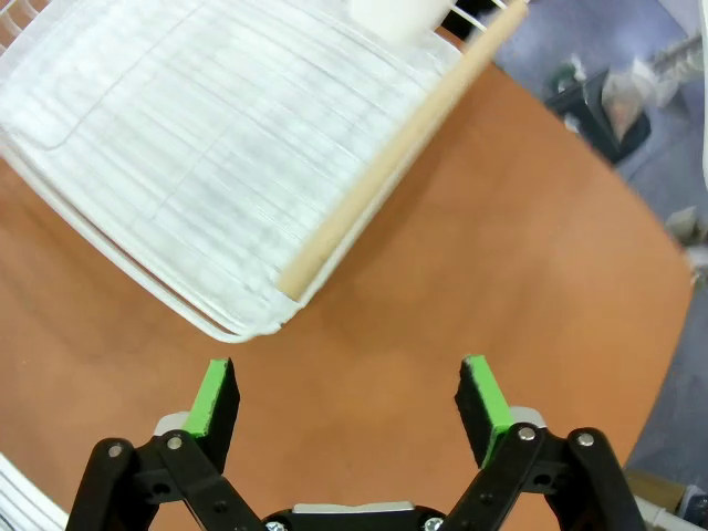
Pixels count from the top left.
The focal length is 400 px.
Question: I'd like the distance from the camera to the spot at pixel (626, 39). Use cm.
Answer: 132.1 cm.

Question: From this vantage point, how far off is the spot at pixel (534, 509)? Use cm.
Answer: 31.4 cm.

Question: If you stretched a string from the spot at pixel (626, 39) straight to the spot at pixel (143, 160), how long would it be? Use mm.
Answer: 2034 mm.

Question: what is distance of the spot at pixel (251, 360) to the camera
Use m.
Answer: 0.293 m.

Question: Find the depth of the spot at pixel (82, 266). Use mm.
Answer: 277 mm.

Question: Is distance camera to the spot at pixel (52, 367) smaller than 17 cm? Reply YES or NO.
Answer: NO.

